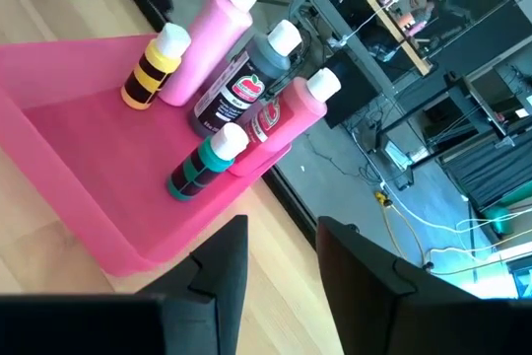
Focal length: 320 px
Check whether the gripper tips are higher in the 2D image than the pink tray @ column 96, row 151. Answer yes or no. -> no
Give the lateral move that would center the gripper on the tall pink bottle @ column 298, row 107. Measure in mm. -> right by 32mm
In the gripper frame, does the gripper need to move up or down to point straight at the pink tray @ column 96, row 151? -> down
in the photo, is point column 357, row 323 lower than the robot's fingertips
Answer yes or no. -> yes
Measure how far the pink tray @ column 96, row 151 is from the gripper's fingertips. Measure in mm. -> 250mm
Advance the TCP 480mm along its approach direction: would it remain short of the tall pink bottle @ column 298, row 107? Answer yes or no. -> no
